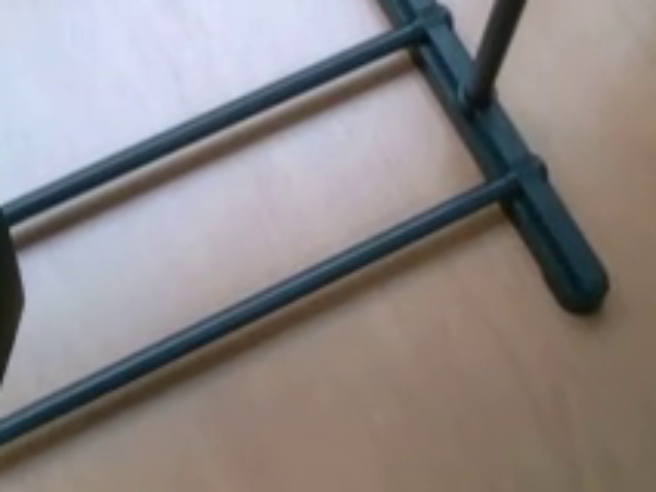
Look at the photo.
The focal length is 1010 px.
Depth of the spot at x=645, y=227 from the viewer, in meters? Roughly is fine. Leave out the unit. 0.87
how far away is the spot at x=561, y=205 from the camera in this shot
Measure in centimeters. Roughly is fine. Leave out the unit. 84
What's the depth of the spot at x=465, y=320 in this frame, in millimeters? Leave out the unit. 833
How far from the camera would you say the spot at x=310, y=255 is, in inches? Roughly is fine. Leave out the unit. 33
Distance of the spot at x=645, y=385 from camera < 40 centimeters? no
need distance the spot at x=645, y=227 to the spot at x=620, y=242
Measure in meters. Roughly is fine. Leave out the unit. 0.03
